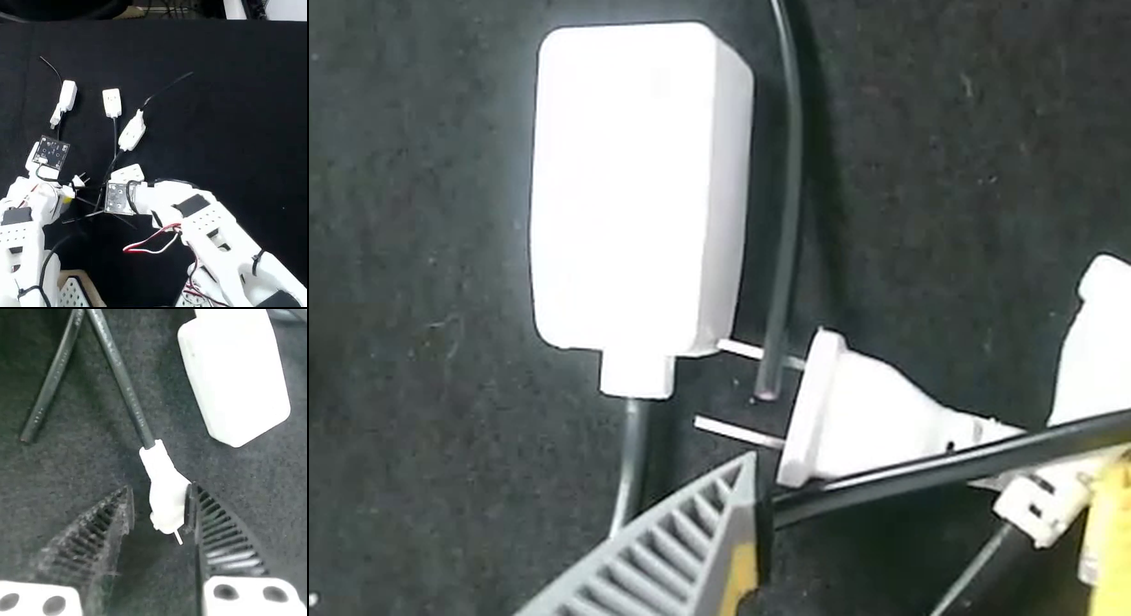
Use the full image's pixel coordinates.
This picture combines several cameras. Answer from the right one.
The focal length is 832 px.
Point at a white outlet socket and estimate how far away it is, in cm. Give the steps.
Location: (634, 190)
Edge pixels: (630, 396), (648, 24)
Apparent span = sqrt((648 - 630)**2 + (396 - 24)**2) = 372 px
Physical span ~ 5.7 cm
Depth = focal length * physical span / apparent span = 832 * 5.7 / 372 = 12.7 cm
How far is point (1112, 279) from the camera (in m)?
0.117
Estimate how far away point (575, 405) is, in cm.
14.8
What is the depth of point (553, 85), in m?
0.129
